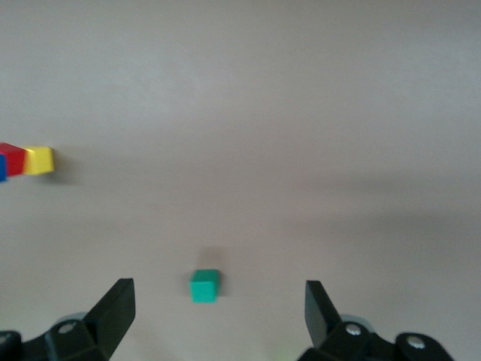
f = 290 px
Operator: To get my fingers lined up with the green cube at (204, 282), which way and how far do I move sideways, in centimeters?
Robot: Looks like 6.0 centimeters left.
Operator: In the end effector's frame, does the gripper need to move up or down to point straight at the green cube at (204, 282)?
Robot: The gripper should go down.
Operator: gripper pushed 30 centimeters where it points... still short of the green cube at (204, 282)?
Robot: Yes.
